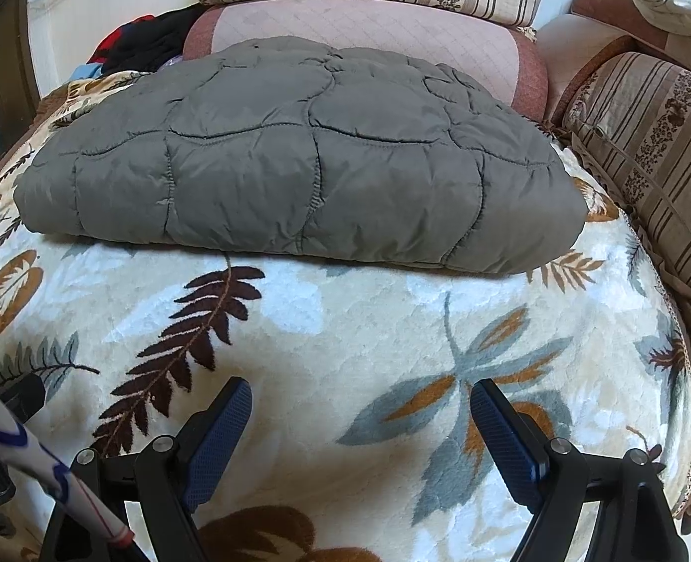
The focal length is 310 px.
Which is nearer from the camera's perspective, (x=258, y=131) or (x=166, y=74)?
(x=258, y=131)

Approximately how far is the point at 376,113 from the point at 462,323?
154 mm

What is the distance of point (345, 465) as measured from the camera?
0.14 m

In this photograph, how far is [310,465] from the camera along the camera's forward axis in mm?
140

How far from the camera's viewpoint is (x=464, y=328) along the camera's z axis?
204 mm

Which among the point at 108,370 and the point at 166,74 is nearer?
the point at 108,370

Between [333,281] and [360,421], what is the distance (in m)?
0.10

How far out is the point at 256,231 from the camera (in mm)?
189

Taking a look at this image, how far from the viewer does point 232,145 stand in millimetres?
162

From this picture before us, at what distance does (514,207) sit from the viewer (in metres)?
0.17

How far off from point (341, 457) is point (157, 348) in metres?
0.14

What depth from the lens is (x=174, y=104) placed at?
16.9 centimetres

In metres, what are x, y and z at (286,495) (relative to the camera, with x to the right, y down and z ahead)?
(-0.032, 0.110, 0.129)

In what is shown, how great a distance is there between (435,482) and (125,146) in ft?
0.95

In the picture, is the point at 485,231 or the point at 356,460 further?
the point at 485,231

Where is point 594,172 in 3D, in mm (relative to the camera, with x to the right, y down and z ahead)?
(443, -205, 392)

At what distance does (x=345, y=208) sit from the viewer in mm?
175

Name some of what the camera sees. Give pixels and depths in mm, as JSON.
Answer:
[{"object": "leaf-patterned blanket", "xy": [346, 311], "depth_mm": 206}, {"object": "grey-brown quilted jacket", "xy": [297, 171], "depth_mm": 166}]
